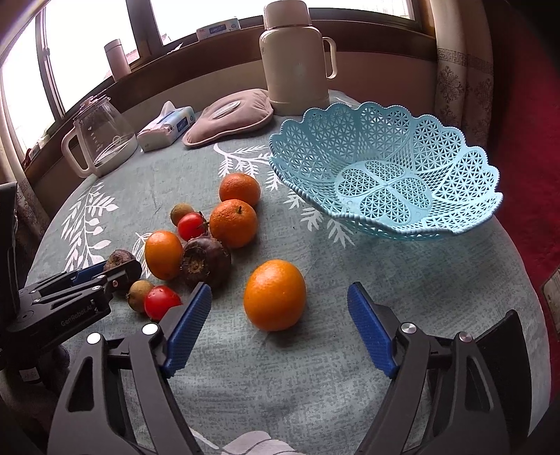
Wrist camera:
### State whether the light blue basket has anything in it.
The light blue basket is empty.

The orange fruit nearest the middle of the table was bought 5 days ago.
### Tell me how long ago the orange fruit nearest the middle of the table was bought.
5 days ago

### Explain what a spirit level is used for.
A spirit level is used to check whether a surface is perfectly horizontal or vertical.

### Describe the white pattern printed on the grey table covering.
Leafy branches

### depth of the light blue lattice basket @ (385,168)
~21 centimeters

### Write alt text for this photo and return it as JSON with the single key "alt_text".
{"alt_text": "A black gripper reaches over a table with scattered round fruits and vegetables, a light blue basket, and a glass jug near the windows."}

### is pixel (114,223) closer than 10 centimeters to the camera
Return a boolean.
False

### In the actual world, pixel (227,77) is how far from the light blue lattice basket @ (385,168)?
~56 centimeters

